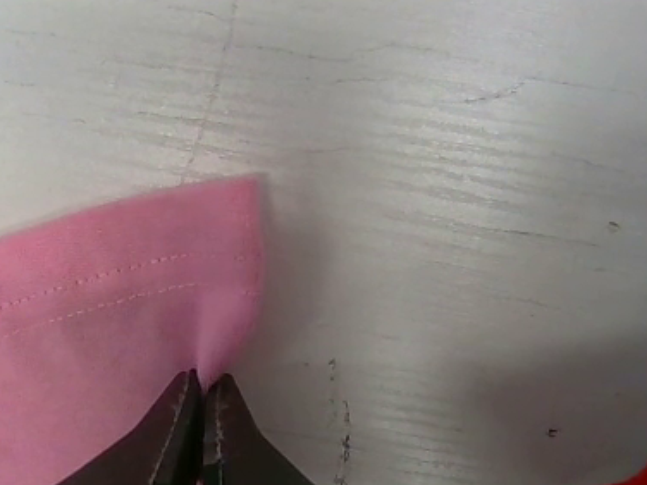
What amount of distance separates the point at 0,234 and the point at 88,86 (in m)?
0.037

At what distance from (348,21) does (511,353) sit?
0.244 feet

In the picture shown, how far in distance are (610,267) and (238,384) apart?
0.260 feet

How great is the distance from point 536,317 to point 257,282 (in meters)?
0.057

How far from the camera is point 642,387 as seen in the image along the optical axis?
14.6cm

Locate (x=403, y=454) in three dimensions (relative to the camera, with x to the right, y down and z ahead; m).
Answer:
(0.018, 0.047, 0.148)

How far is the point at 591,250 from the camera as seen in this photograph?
14.2 cm

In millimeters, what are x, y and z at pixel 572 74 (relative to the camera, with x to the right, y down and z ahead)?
(46, -31, 137)

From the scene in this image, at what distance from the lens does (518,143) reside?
0.138m

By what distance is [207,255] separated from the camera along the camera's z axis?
0.456 feet

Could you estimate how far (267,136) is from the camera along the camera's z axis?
137mm

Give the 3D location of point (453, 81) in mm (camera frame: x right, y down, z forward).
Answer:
(24, -30, 136)

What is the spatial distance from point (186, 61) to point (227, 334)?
0.184 feet

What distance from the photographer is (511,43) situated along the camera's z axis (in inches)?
5.34

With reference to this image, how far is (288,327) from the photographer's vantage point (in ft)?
0.468

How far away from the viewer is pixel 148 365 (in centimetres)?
14.2

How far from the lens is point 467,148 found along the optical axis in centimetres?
13.8
